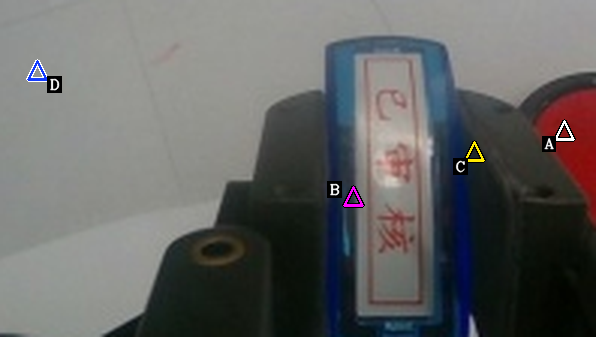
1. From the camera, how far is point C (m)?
0.090 metres
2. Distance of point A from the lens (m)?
0.207 metres
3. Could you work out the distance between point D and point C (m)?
0.204 metres
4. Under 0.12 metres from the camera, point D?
no
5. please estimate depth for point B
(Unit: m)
0.093 metres
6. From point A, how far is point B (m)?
0.139 metres
